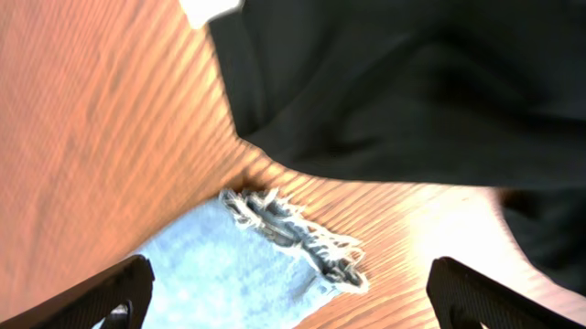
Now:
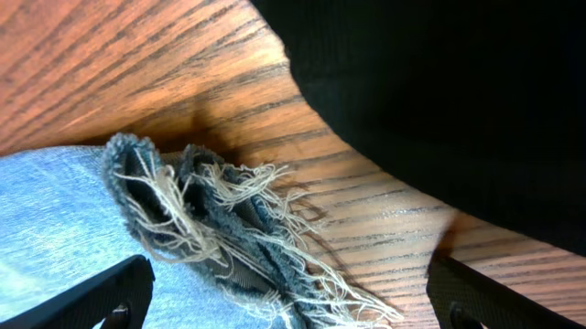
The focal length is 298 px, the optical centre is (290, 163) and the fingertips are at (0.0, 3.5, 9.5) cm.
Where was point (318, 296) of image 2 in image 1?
[318, 242]
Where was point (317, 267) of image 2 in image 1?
[313, 228]
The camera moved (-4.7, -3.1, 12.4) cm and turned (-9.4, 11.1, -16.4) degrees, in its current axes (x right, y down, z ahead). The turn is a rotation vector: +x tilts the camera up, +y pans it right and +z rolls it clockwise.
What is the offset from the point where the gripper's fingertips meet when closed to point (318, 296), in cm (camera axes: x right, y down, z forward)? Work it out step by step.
In image 1: (318, 242)
Lens distortion: small
Without the rotation = (318, 242) rotated by (9.4, -11.1, 16.4) degrees = (245, 189)
Disparity in y = 189 − 296 = -107 px
Pixels from centre = 189 − 163 = 26 px
Depth = (focal length × move down − pixels from centre × move ahead) / disparity = (298 × (-3.1) − 26 × 12.4) / (-107) = (-923.8 − 322.4) / (-107) = -1246.2 / (-107) = 11.6 cm
Right of the camera = (x − centre x) × depth / focal length = (318 − 290) × 11.6 / 298 = 1.1 cm
Down from the camera = (y − centre y) × depth / focal length = (296 − 163) × 11.6 / 298 = 5.2 cm
From the fingertips = (right, down, depth) − fingertips = (1.1, 5.2, 11.6) − (0.0, 3.5, 9.5) = (1.1, 1.7, 2.1) cm
Would the fingertips close on that exact spot? no
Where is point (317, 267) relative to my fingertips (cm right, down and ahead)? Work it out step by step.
In image 1: (313, 228)
Lens distortion: small
Without the rotation = (313, 228) rotated by (9.4, -11.1, 16.4) degrees = (244, 175)
Disparity in y = 175 − 267 = -92 px
Pixels from centre = 175 − 163 = 12 px
Depth = (focal length × move down − pixels from centre × move ahead) / disparity = (298 × (-3.1) − 12 × 12.4) / (-92) = (-923.8 − 148.8) / (-92) = -1072.6 / (-92) = 11.7 cm
Right of the camera = (x − centre x) × depth / focal length = (317 − 290) × 11.7 / 298 = 1.1 cm
Down from the camera = (y − centre y) × depth / focal length = (267 − 163) × 11.7 / 298 = 4.1 cm
From the fingertips = (right, down, depth) − fingertips = (1.1, 4.1, 11.7) − (0.0, 3.5, 9.5) = (1.1, 0.6, 2.2) cm
Would the fingertips close on that exact spot? no
